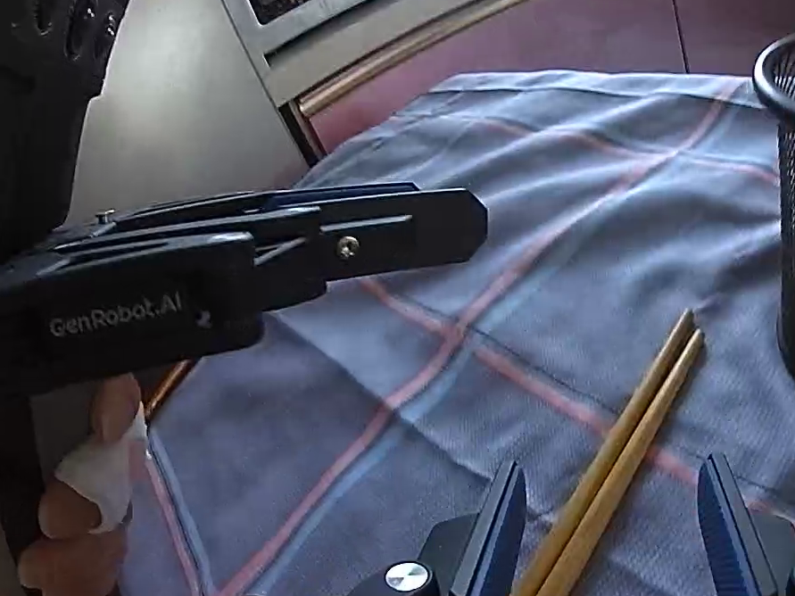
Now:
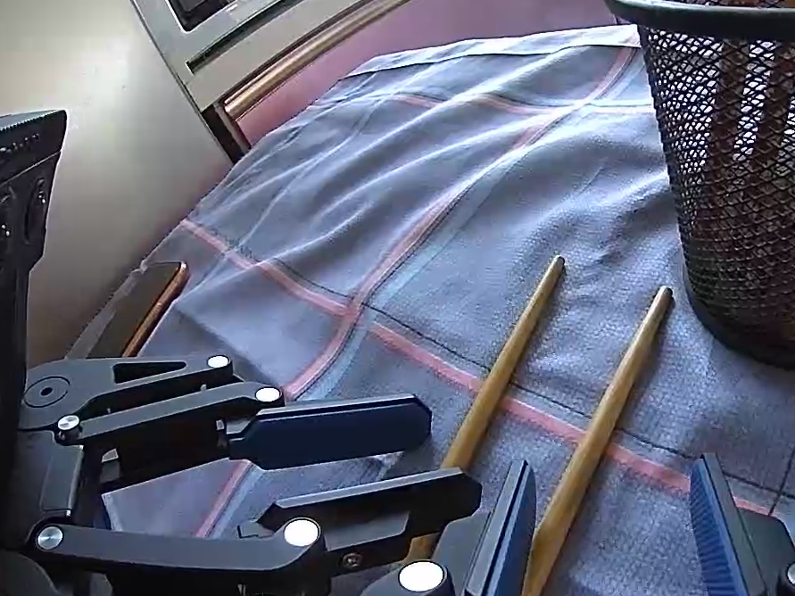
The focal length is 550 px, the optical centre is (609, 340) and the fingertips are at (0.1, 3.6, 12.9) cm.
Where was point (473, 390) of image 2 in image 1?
[584, 421]
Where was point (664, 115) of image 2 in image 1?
[782, 195]
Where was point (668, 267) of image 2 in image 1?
[763, 323]
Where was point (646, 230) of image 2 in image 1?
[743, 286]
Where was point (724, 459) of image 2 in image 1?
out of view
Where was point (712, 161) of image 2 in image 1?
out of view
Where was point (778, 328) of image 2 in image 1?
out of view
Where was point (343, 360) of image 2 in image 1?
[446, 378]
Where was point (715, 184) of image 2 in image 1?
out of view
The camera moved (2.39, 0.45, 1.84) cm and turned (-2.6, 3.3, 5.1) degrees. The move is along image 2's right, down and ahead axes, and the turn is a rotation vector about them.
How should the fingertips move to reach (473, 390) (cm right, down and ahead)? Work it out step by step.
Match in image 1: (584, 421)
Lens distortion: small
With the camera's turn undone = (584, 421) rotated by (2.6, -3.3, -5.1) degrees = (559, 399)
Disparity in x = 559 - 473 = 86 px
Pixels from centre = 559 - 609 = -50 px
Depth = (focal length * move right - pixels from centre * move ahead) / disparity = (550 * 2.39 - (-50) * 1.84) / 86 = (1314.5 - (-92)) / 86 = 1406.5 / 86 = 16.4 cm
Right of the camera = (x - centre x) * depth / focal length = (473 - 609) * 16.4 / 550 = -4.1 cm
Down from the camera = (y - centre y) * depth / focal length = (390 - 340) * 16.4 / 550 = 1.5 cm
From the fingertips = (right, down, depth) - fingertips = (-4.1, 1.5, 16.4) - (0.1, 3.6, 12.9) = (-4.2, -2.1, 3.5) cm
Between the fingers? no
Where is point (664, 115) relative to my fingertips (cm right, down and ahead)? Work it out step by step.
Match in image 1: (782, 195)
Lens distortion: too large to triangulate
Depth by eye ≈ 11.5 cm
Right of the camera ≈ 1.2 cm
Down from the camera ≈ -5.0 cm
From the fingertips = (right, down, depth) - fingertips = (1.2, -5.0, 11.5) - (0.1, 3.6, 12.9) = (1.1, -8.6, -1.4) cm
Between the fingers? no
